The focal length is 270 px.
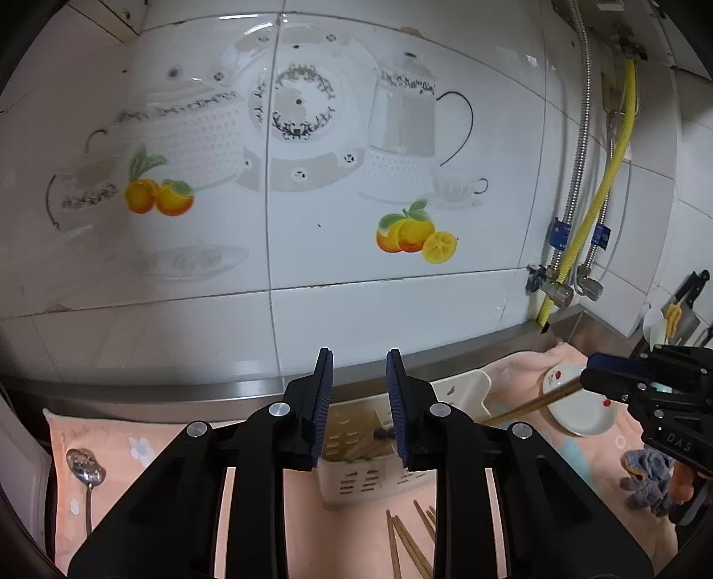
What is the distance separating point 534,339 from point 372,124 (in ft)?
1.445

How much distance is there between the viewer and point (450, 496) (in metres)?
0.048

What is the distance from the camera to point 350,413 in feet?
0.785

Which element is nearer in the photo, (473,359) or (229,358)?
(229,358)

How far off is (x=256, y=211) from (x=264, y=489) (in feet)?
0.652

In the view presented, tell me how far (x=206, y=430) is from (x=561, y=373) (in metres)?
0.588

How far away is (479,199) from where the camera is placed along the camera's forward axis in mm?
272

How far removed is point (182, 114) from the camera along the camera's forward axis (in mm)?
144

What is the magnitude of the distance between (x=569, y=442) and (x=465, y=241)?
1.268 ft

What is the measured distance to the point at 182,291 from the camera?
0.208 m

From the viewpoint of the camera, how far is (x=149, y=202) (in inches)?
6.49

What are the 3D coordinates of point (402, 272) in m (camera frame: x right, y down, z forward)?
(0.045, -0.016, 0.281)

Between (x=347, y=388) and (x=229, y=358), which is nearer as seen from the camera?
(x=229, y=358)

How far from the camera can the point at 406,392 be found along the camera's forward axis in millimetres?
92

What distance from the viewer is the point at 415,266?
284mm

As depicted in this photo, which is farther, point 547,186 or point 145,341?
point 547,186

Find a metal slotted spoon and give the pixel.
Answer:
(84,467)

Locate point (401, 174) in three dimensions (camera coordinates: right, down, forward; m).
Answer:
(0.038, -0.102, 0.231)
